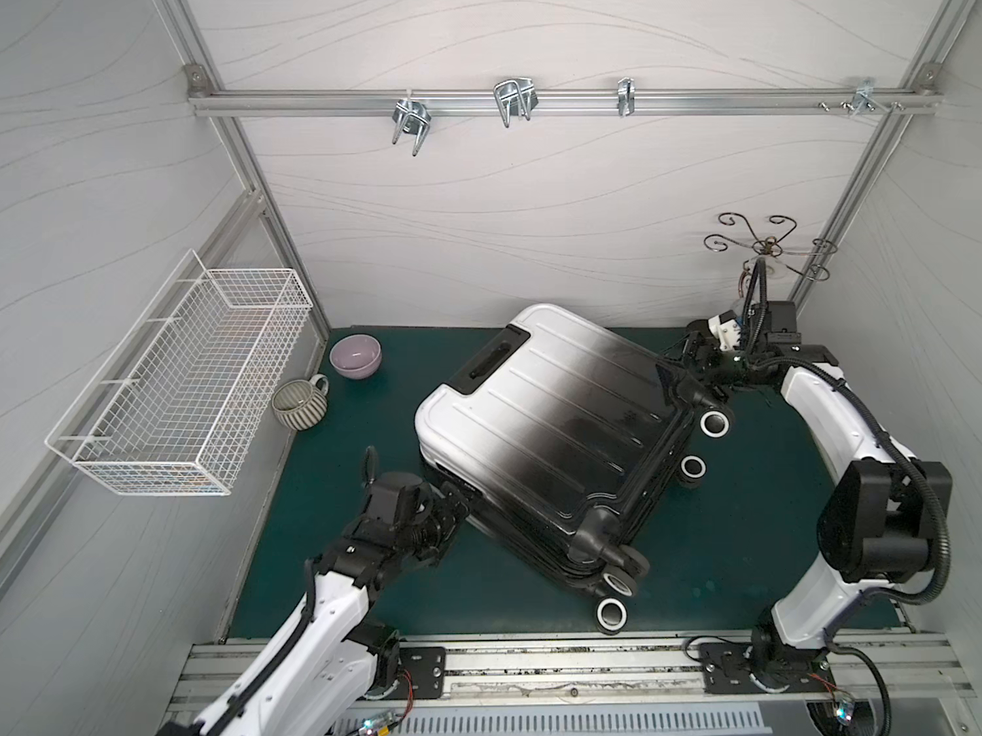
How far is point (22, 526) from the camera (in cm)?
49.7
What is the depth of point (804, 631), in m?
0.61
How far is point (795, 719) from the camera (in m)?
0.71
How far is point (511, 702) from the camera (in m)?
0.73
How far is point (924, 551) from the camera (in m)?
0.49
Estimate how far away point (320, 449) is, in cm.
103.9
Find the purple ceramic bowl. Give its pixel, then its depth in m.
(355, 356), 1.142 m
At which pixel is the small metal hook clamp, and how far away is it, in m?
(626, 103), 0.796 m
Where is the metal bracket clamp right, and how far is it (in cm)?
(865, 97), 78.3 cm
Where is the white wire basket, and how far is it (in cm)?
(176, 404), 69.6 cm
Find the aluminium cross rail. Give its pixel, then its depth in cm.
(201, 103), 78.4 cm
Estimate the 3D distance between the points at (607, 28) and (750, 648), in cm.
100.4
